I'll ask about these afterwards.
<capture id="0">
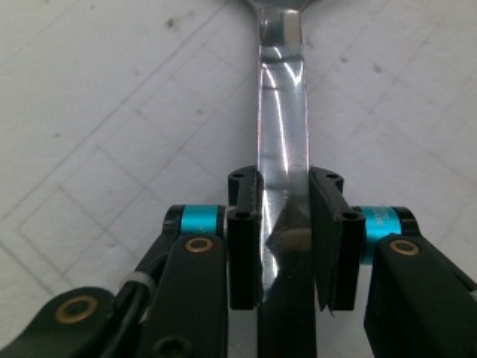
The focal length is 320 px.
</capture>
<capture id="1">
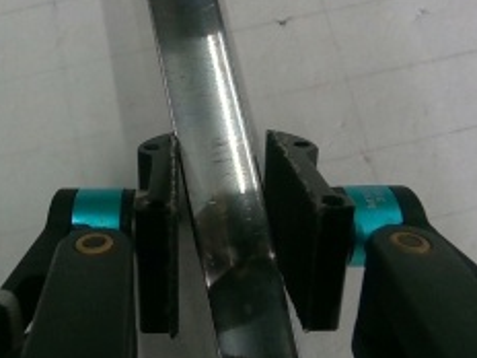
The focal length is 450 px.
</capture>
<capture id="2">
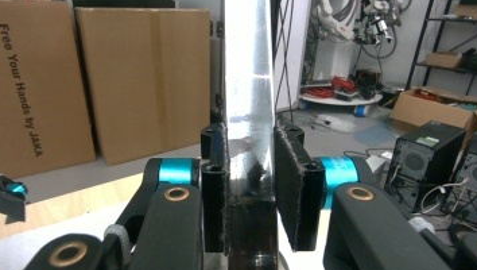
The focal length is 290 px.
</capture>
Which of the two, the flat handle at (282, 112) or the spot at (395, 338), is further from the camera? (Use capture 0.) flat handle at (282, 112)
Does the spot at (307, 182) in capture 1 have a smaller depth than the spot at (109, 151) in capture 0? yes
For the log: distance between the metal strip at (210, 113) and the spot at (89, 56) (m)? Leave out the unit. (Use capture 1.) 0.045
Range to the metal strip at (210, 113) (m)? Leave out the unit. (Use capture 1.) 0.092
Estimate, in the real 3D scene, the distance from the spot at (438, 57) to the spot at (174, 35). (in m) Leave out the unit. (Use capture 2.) 2.183
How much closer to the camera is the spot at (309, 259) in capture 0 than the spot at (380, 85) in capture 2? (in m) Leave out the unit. 2.946
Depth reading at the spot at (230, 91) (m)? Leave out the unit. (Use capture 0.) 0.131
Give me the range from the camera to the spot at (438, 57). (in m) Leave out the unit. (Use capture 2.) 2.515
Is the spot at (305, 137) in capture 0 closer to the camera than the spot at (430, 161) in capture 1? yes
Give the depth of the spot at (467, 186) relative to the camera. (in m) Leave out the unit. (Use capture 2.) 1.373
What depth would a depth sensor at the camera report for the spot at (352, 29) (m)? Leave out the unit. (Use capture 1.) 0.123
